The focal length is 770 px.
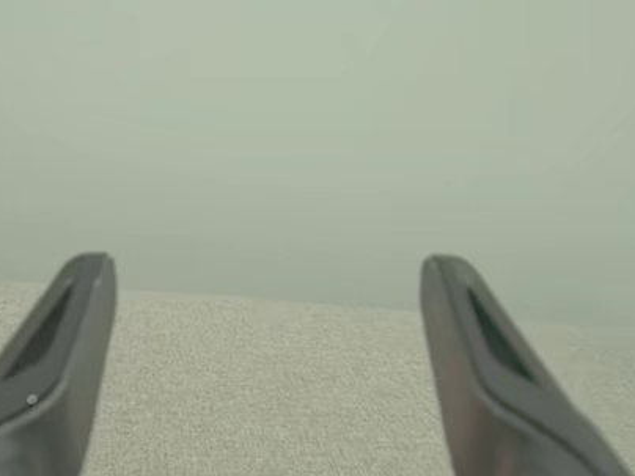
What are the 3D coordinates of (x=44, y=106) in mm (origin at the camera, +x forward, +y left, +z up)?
(673, 245, 119)

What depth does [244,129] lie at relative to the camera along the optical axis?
72.1 cm

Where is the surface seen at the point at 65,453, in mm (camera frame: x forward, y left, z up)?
(79, 27, -23)

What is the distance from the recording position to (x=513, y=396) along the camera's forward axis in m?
0.081

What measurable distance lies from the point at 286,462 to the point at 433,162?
49.0 cm

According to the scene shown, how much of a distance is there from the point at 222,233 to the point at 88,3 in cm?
24.8

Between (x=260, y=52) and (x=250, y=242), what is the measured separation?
0.616 feet

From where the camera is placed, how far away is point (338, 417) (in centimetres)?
37.4

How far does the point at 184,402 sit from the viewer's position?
35.5cm

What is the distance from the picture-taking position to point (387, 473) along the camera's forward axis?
0.340 m

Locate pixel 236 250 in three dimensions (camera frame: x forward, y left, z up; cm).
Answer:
(77.0, 8.2, -1.3)

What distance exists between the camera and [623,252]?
86.0cm

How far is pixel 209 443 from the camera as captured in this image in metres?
0.329

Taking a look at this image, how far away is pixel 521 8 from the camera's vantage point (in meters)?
0.727

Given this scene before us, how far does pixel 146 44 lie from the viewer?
670 mm
